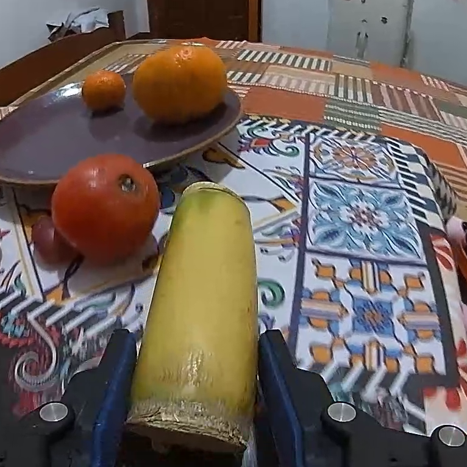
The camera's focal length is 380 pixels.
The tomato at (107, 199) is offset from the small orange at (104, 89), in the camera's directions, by 3.8 centimetres right, 11.1 centimetres down and 13.6 centimetres back.
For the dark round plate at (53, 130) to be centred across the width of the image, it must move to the right.
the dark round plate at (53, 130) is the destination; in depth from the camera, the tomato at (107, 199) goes farther
